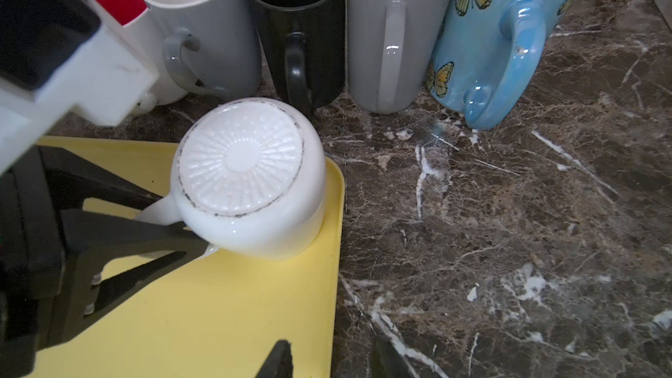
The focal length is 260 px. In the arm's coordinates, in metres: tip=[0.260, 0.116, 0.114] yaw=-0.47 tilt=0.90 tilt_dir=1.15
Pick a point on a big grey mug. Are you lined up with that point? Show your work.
Big grey mug: pixel (397, 8)
Going straight down, the gripper lands at: (339, 341)
Offset right in the image ≈ 0.047 m
Offset up in the image ≈ 0.189 m
Image right, in the arm's axes = (cos(yaw), sin(yaw)) = (cos(-0.47), sin(-0.47)) = (0.892, -0.453)
Image up, in the arm's axes = (-sin(yaw), cos(yaw)) = (0.453, 0.892)
Move = offset right · image right + offset up · image up = 0.047 · (0.892, -0.453) + 0.189 · (0.453, 0.892) = (0.128, 0.147) m
Target = tip + move = (0.260, 0.116) + (0.128, 0.147) = (0.388, 0.263) m
Length of the move = √(0.128² + 0.147²) = 0.195 m
Lined up (within 0.02 m)? 0.195 ≥ 0.02, so no
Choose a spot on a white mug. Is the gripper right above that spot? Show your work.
White mug: pixel (247, 177)
Going straight down, the gripper lands at: (339, 341)
Offset right in the image ≈ -0.046 m
Offset up in the image ≈ 0.080 m
Image right, in the arm's axes = (cos(yaw), sin(yaw)) = (cos(-0.47), sin(-0.47)) = (0.892, -0.453)
Image up, in the arm's axes = (-sin(yaw), cos(yaw)) = (0.453, 0.892)
Move = offset right · image right + offset up · image up = -0.046 · (0.892, -0.453) + 0.080 · (0.453, 0.892) = (-0.005, 0.092) m
Target = tip + move = (0.260, 0.116) + (-0.005, 0.092) = (0.255, 0.208) m
Length of the move = √((-0.005)² + 0.092²) = 0.092 m
Lined up (within 0.02 m)? 0.092 ≥ 0.02, so no
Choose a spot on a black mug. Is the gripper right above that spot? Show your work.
Black mug: pixel (300, 43)
Going straight down, the gripper lands at: (339, 341)
Offset right in the image ≈ -0.023 m
Offset up in the image ≈ 0.197 m
Image right, in the arm's axes = (cos(yaw), sin(yaw)) = (cos(-0.47), sin(-0.47)) = (0.892, -0.453)
Image up, in the arm's axes = (-sin(yaw), cos(yaw)) = (0.453, 0.892)
Move = offset right · image right + offset up · image up = -0.023 · (0.892, -0.453) + 0.197 · (0.453, 0.892) = (0.069, 0.186) m
Target = tip + move = (0.260, 0.116) + (0.069, 0.186) = (0.329, 0.302) m
Length of the move = √(0.069² + 0.186²) = 0.198 m
Lined up (within 0.02 m)? 0.198 ≥ 0.02, so no
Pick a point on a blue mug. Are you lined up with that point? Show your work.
Blue mug: pixel (502, 17)
Going straight down, the gripper lands at: (339, 341)
Offset right in the image ≈ 0.120 m
Offset up in the image ≈ 0.189 m
Image right, in the arm's axes = (cos(yaw), sin(yaw)) = (cos(-0.47), sin(-0.47)) = (0.892, -0.453)
Image up, in the arm's axes = (-sin(yaw), cos(yaw)) = (0.453, 0.892)
Move = offset right · image right + offset up · image up = 0.120 · (0.892, -0.453) + 0.189 · (0.453, 0.892) = (0.193, 0.114) m
Target = tip + move = (0.260, 0.116) + (0.193, 0.114) = (0.453, 0.230) m
Length of the move = √(0.193² + 0.114²) = 0.224 m
Lined up (within 0.02 m)? 0.224 ≥ 0.02, so no
